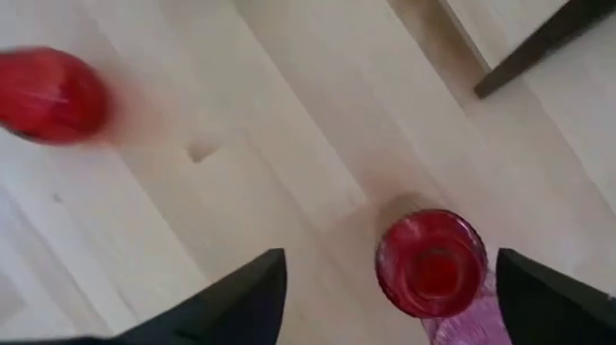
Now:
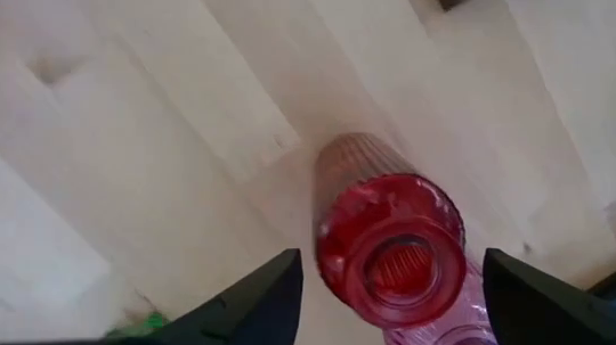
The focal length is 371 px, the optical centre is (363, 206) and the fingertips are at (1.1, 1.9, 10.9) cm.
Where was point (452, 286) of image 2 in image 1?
[471, 288]
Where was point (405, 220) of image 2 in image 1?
[442, 239]
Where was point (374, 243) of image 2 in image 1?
[415, 255]
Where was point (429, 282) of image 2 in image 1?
[455, 285]
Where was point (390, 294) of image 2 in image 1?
[426, 292]
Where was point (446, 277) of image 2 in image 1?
[467, 280]
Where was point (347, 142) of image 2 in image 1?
[404, 202]
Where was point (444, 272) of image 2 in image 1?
[465, 276]
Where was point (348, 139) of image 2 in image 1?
[406, 200]
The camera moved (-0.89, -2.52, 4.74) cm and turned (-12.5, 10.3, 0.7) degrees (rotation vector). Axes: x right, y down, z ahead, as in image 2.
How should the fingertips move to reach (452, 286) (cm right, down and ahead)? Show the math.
Same point in image 1: (471, 288)
Lens distortion: small
With the camera's turn undone = (471, 288) rotated by (12.5, -10.3, -0.7) degrees = (400, 203)
Parallax in y = 203 - 286 = -83 px
Pixels from centre = 203 - 206 = -3 px
Depth = (focal length * move down - pixels from centre * move ahead) / parallax = (371 * (-2.52) - (-3) * 4.74) / (-83) = (-934.92 - (-14.22)) / (-83) = -920.7 / (-83) = 11.1 cm
Right of the camera = (x - centre x) * depth / focal length = (452 - 363) * 11.1 / 371 = 2.7 cm
Down from the camera = (y - centre y) * depth / focal length = (286 - 206) * 11.1 / 371 = 2.4 cm
Offset = (right, down, depth) - fingertips = (2.7, 2.4, 11.1) - (1.1, 1.9, 10.9) = (1.6, 0.5, 0.2) cm
Would the fingertips close on that exact spot? yes
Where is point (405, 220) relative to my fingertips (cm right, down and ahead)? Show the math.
Same point in image 1: (442, 239)
Lens distortion: small
With the camera's turn undone = (442, 239) rotated by (12.5, -10.3, -0.7) degrees = (374, 157)
Parallax in y = 157 - 220 = -63 px
Pixels from centre = 157 - 206 = -49 px
Depth = (focal length * move down - pixels from centre * move ahead) / parallax = (371 * (-2.52) - (-49) * 4.74) / (-63) = (-934.92 - (-232.26)) / (-63) = -702.66 / (-63) = 11.2 cm
Right of the camera = (x - centre x) * depth / focal length = (405 - 363) * 11.2 / 371 = 1.3 cm
Down from the camera = (y - centre y) * depth / focal length = (220 - 206) * 11.2 / 371 = 0.4 cm
Offset = (right, down, depth) - fingertips = (1.3, 0.4, 11.2) - (1.1, 1.9, 10.9) = (0.2, -1.5, 0.3) cm
Would the fingertips close on that exact spot? maybe
